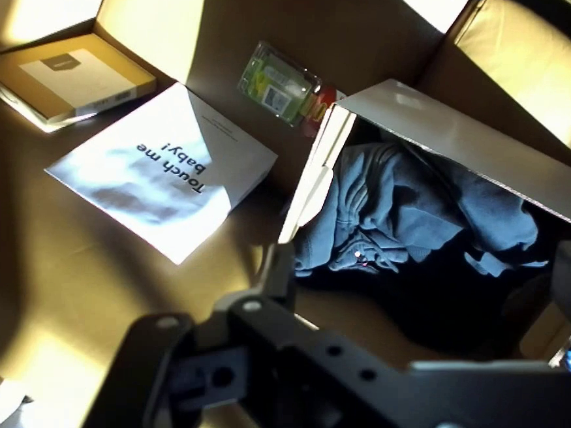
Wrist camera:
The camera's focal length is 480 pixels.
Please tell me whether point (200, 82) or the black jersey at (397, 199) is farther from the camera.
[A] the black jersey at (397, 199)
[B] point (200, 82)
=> B
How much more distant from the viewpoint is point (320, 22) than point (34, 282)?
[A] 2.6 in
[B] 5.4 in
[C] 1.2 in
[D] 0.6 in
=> B
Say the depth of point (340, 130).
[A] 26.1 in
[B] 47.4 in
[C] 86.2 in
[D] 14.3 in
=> A
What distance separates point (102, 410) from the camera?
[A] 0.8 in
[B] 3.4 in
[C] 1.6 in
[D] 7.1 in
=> B
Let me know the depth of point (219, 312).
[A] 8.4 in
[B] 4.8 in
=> B
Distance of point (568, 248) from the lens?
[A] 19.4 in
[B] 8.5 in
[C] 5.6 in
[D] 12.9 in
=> C
